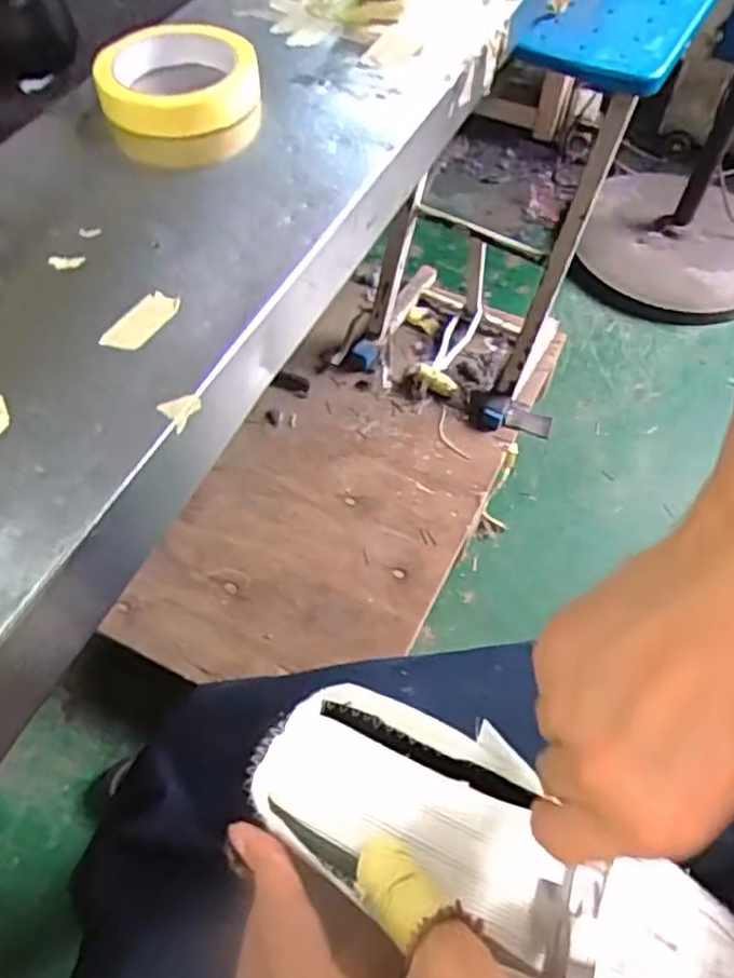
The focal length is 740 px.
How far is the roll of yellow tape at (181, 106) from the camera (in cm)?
48.3
